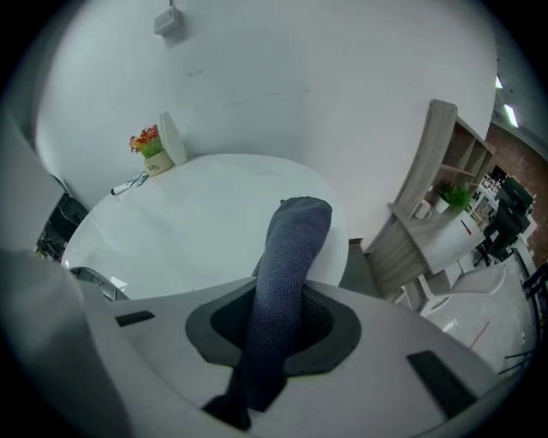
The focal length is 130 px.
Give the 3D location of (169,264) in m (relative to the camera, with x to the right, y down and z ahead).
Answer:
(-0.140, 0.064, 0.138)

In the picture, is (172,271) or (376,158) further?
(376,158)

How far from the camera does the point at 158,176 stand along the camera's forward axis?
15.27 inches

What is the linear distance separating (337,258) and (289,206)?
81 millimetres

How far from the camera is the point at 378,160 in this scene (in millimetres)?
460

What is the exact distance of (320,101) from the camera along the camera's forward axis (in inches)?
13.22

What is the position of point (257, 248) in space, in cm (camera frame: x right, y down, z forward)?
(-2.2, 3.8, 15.0)

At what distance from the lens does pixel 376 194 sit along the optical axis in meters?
0.58

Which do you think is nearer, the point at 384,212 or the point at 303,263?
the point at 303,263

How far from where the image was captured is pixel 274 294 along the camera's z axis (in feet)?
0.24

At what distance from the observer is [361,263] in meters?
0.87

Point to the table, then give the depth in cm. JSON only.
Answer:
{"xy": [198, 215], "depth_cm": 20.3}

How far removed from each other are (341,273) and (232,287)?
0.355ft

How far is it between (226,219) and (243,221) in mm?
29

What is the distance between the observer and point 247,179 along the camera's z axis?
0.900ft

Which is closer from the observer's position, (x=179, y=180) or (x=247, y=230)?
(x=247, y=230)

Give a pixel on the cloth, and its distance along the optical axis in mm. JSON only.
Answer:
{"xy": [290, 266], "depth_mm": 83}

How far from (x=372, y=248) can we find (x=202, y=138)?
131.8 cm

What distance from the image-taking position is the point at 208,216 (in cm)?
20.0
